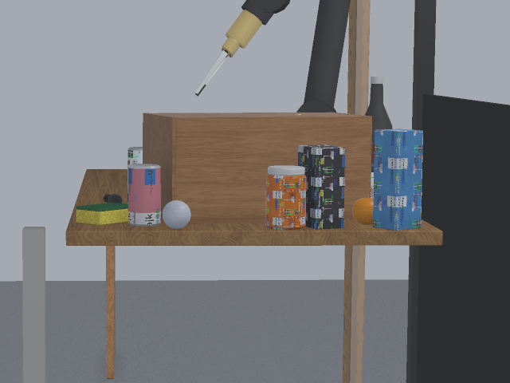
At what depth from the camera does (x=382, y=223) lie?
279.0cm

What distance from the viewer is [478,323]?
3.557 m

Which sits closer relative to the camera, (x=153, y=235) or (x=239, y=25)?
(x=153, y=235)

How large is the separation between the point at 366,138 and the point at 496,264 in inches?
25.03

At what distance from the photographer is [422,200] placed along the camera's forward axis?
4225 mm

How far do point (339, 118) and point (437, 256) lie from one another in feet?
3.965

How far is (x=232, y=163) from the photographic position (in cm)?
283.8

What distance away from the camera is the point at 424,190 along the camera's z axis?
4203 mm

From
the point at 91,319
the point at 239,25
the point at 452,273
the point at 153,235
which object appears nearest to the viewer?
the point at 153,235

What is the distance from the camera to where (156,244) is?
2717 millimetres

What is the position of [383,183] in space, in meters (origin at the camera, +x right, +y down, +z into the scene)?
(0.260, -0.017, 2.780)

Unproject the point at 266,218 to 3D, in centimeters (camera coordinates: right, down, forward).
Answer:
(2.3, 5.4, 276.8)

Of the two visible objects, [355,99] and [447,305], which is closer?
[447,305]

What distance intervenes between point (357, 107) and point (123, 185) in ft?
4.615

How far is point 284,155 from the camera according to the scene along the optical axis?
113.35 inches

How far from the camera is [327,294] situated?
23.347ft

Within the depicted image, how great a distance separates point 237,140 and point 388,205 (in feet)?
1.117
